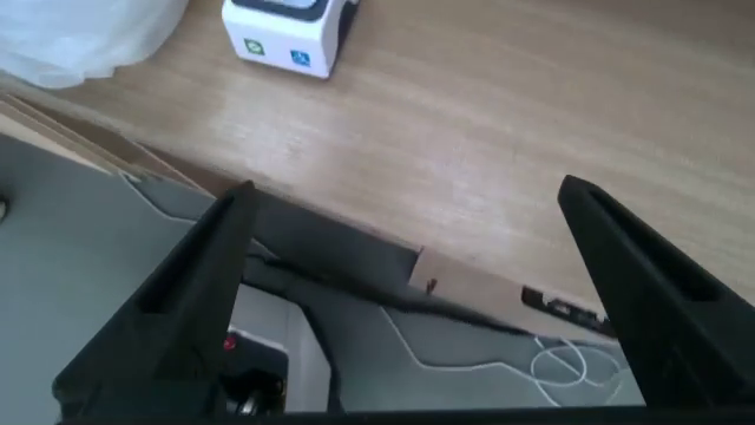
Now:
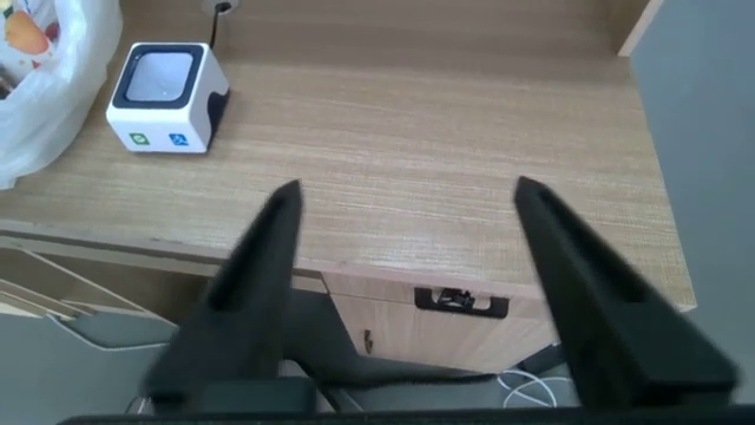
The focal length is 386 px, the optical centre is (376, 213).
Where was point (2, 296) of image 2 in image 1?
[82, 152]
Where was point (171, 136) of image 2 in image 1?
[293, 52]
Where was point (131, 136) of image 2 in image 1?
[245, 42]
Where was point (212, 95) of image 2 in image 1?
[346, 5]
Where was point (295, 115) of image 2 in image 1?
[437, 47]
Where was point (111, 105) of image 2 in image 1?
[228, 1]
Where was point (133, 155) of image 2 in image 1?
[242, 62]
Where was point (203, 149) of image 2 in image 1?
[325, 74]
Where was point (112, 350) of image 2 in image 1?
[175, 220]
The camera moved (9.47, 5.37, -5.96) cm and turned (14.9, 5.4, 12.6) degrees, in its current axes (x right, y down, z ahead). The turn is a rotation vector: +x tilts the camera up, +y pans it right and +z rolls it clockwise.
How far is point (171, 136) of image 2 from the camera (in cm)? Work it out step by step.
In image 1: (293, 52)
Lens distortion: small
Without the rotation = (293, 52) rotated by (-14.9, -5.4, -12.6) degrees = (239, 182)
Parallax in x = 239 - 171 = 68 px
Pixels from centre = 239 - 376 = -137 px
Depth = (focal length · move right - pixels from centre · move ahead) / parallax = (386 · 9.47 - (-137) · (-5.96)) / 68 = (3655.42 - 816.52) / 68 = 2838.9 / 68 = 41.7 cm
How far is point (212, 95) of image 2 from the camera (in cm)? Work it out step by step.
In image 1: (346, 5)
Lens distortion: small
Without the rotation = (346, 5) rotated by (-14.9, -5.4, -12.6) degrees = (283, 132)
Parallax in x = 283 - 212 = 71 px
Pixels from centre = 283 - 376 = -93 px
Depth = (focal length · move right - pixels from centre · move ahead) / parallax = (386 · 9.47 - (-93) · (-5.96)) / 71 = (3655.42 - 554.28) / 71 = 3101.14 / 71 = 43.7 cm
